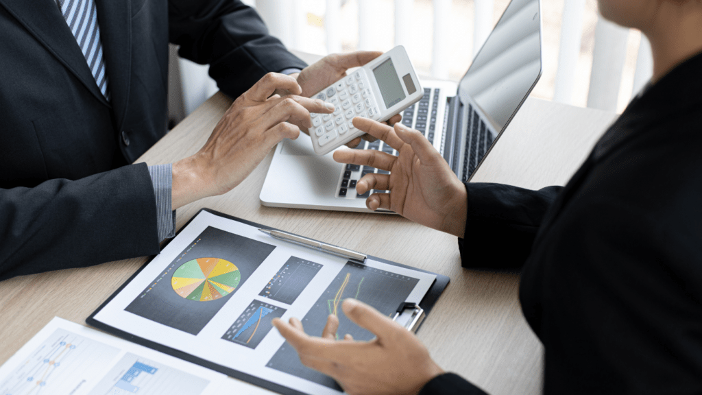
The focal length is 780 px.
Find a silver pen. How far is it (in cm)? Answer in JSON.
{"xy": [316, 245], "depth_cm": 85.4}
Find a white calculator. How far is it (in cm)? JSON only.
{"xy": [366, 99], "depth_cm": 97.2}
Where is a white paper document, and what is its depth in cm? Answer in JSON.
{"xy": [249, 295], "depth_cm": 80.5}
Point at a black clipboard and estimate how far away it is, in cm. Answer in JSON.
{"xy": [229, 371], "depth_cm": 73.6}
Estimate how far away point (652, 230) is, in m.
0.59
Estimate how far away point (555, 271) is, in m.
0.64
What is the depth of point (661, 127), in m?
0.61
